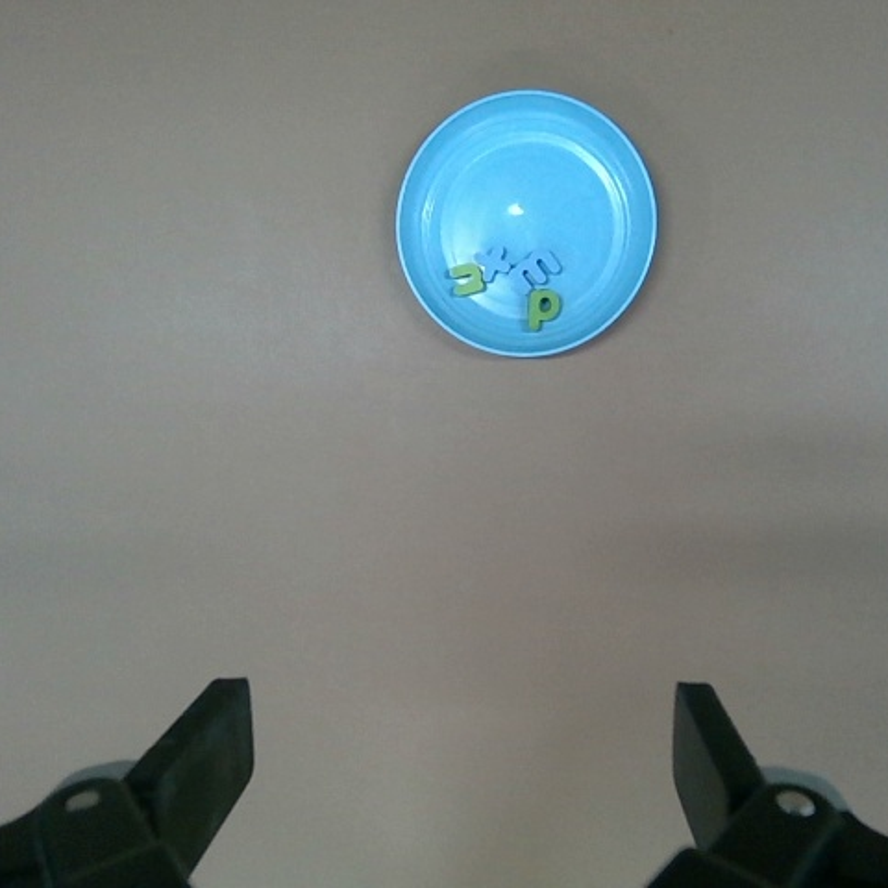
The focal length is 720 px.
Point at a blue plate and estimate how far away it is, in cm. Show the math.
Location: (528, 208)
Endpoints: (433, 316), (619, 131)
Size in pixels = sqrt((619 - 433)**2 + (316 - 131)**2) = 262 px
Real size ~ 19.9 cm
Depth = focal length * real size / size in pixels = 720 * 19.9 / 262 = 54.7 cm
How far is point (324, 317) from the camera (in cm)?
59.1
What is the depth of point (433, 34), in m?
0.558
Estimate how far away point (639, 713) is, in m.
0.618
